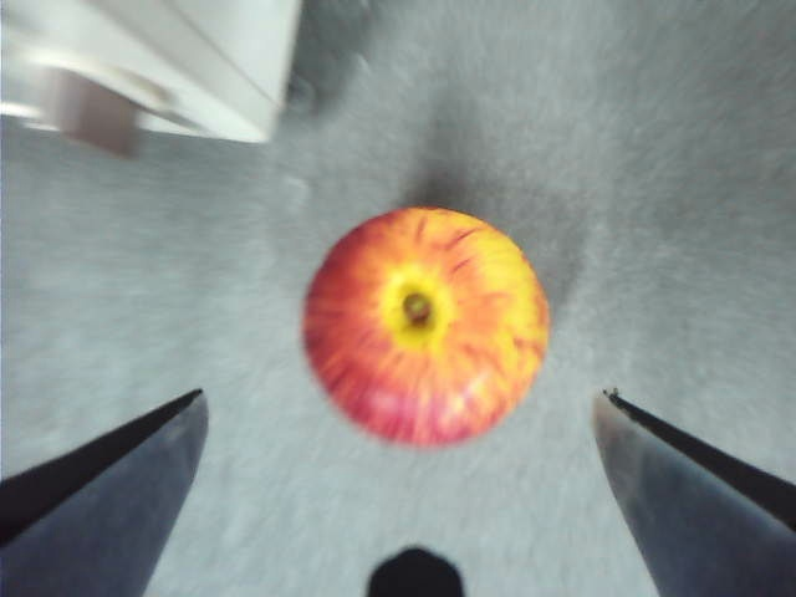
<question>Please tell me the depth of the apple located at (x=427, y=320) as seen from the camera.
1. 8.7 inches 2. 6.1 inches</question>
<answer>2</answer>
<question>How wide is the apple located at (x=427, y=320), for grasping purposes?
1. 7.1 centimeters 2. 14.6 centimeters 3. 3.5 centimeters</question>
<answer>1</answer>
